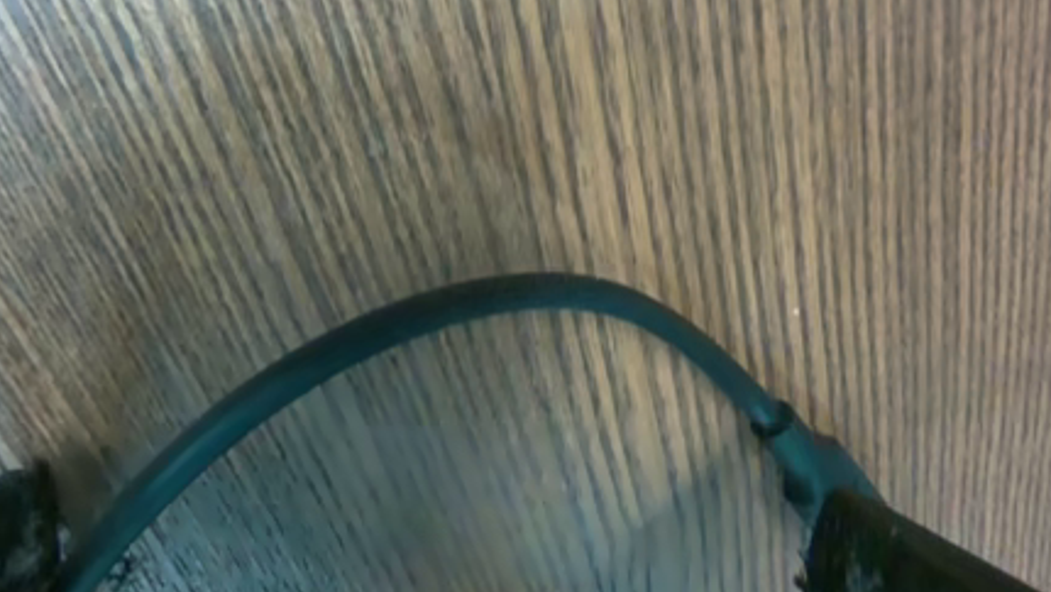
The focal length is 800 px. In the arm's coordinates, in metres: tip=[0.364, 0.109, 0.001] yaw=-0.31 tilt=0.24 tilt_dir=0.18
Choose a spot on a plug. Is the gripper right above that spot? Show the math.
Plug: pixel (802, 461)
Spot straight below the gripper: (413, 450)
Error right in the image ≈ 0.059 m
Error up in the image ≈ -0.006 m
Image right, in the arm's axes = (cos(yaw), sin(yaw)) = (cos(-0.31), sin(-0.31)) = (0.952, -0.305)
Image up, in the arm's axes = (-sin(yaw), cos(yaw)) = (0.305, 0.952)
Move = error right × image right + error up × image up = 0.059 × (0.952, -0.305) + (-0.006) × (0.305, 0.952) = (0.054, -0.024) m
Target = tip + move = (0.364, 0.109) + (0.054, -0.024) = (0.418, 0.085) m
Distance to move = √(0.054² + (-0.024)²) = 0.059 m
Lined up (within 0.02 m)? 0.059 ≥ 0.02, so no
